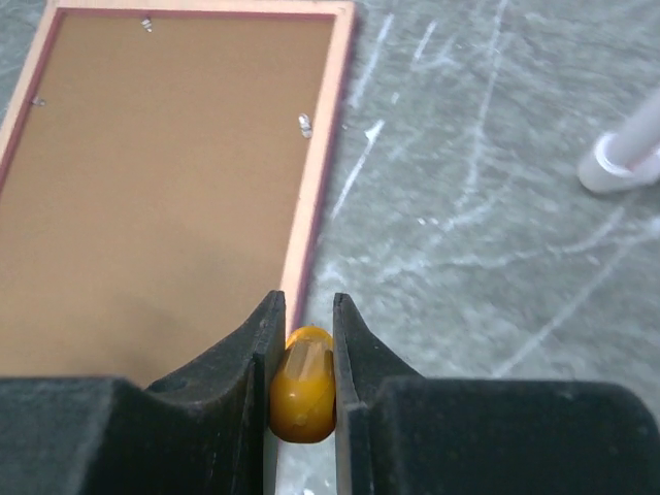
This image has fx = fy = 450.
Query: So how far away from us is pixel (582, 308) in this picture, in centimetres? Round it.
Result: 33 centimetres from the camera.
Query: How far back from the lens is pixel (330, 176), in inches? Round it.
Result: Roughly 15 inches from the viewpoint.
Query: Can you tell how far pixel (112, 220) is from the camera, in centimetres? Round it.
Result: 41 centimetres from the camera.
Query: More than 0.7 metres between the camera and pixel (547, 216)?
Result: no
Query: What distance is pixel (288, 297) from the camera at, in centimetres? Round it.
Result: It's roughly 36 centimetres from the lens.
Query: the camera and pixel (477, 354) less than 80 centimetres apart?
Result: yes
